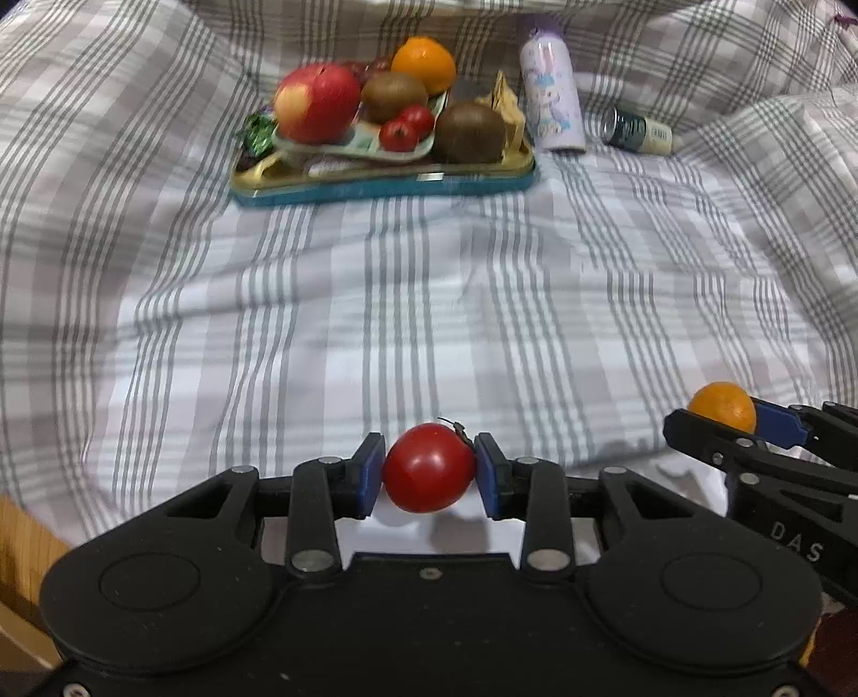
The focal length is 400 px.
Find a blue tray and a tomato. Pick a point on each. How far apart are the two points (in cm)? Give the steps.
Blue tray: at (386, 185), depth: about 34.4 cm
Tomato: at (427, 468), depth: about 13.1 cm
Offset across the image: about 19.6 cm
Depth offset = 34.4 - 13.1 = 21.3 cm
Distance = sqrt(offset across the image^2 + depth offset^2) = sqrt(19.6^2 + 21.3^2) = 28.9 cm
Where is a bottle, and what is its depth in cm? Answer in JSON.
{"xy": [552, 96], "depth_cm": 38.8}
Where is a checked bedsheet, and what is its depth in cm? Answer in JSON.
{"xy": [429, 299], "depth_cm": 30.2}
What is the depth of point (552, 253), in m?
0.326
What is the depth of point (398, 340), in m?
0.280
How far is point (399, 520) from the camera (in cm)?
22.1
